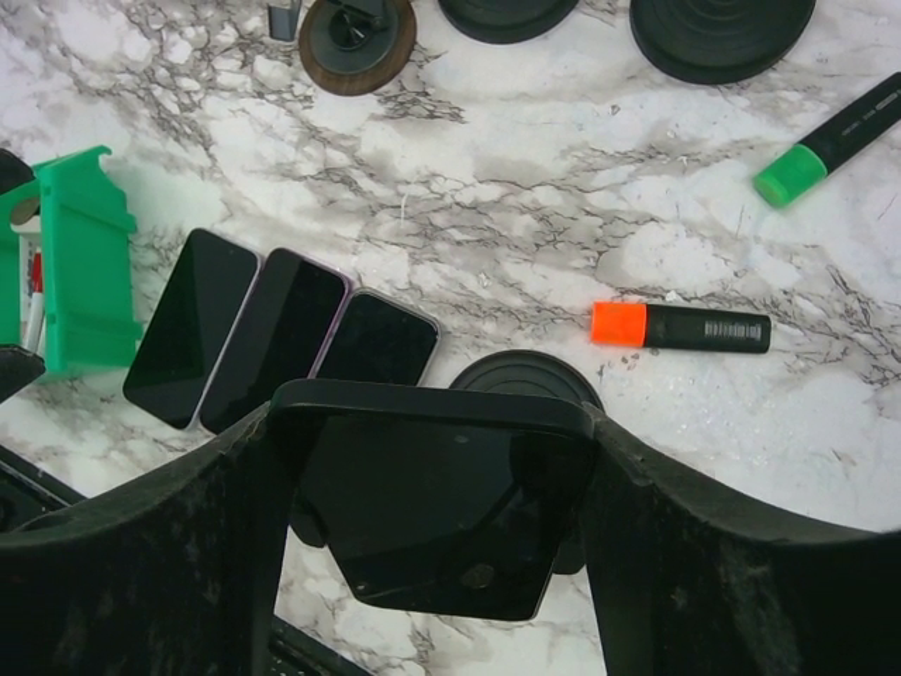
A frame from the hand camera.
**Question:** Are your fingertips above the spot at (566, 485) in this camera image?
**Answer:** Yes.

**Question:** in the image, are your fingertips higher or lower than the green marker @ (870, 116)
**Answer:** Lower.

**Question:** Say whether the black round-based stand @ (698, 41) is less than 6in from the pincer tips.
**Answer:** No.

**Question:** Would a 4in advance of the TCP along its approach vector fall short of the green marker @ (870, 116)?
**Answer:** Yes.

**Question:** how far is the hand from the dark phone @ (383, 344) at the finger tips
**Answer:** 9.3in.

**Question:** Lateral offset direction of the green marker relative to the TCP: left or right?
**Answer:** Right.

